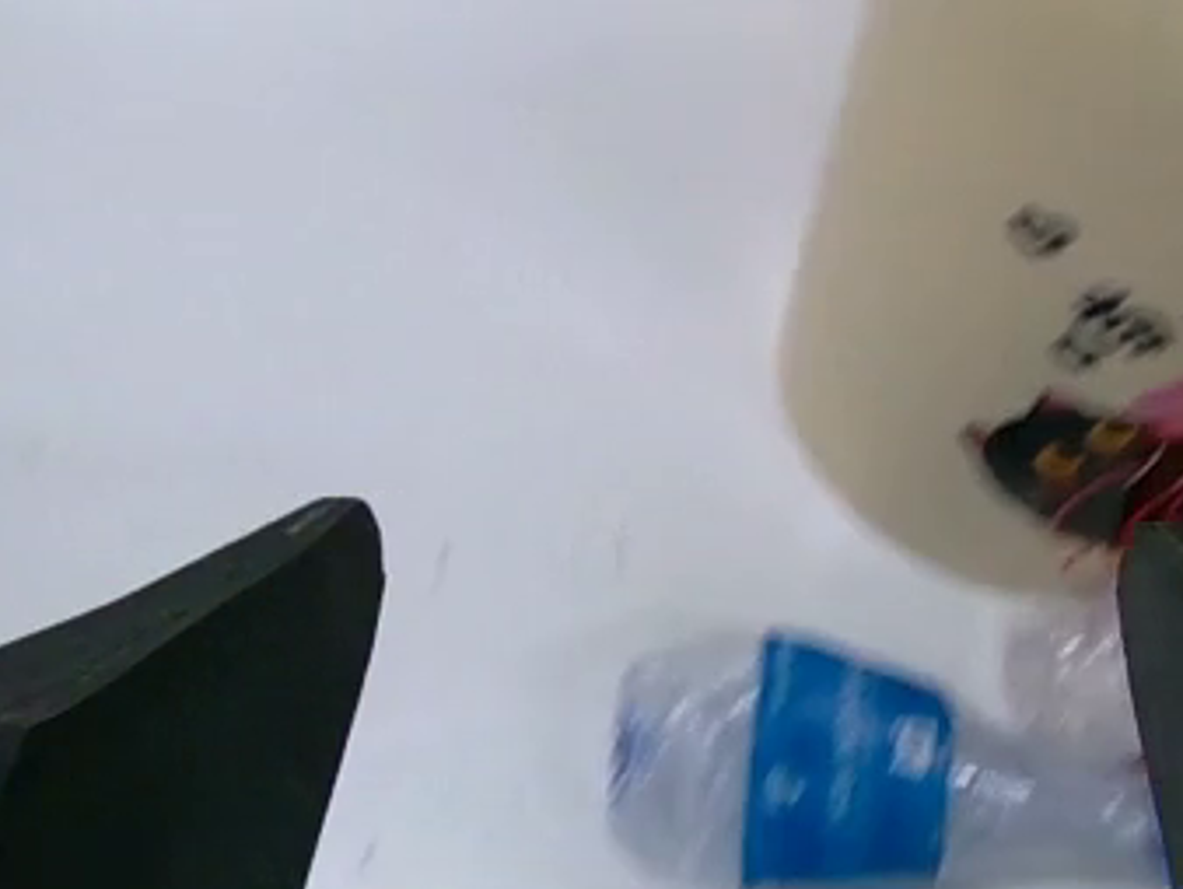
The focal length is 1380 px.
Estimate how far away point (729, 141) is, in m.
0.61
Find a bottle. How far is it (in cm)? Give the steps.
Location: (778, 764)
Endpoints: (887, 669), (889, 882)
Size in the image = sqrt((889 - 887)^2 + (882 - 669)^2) = 213 px
Physical size ≈ 6.4 cm
Distance from the camera = focal length * physical size / size in the image = 1380 * 6.4 / 213 = 41.5 cm
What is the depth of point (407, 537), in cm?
49.6
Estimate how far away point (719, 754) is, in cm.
42.6
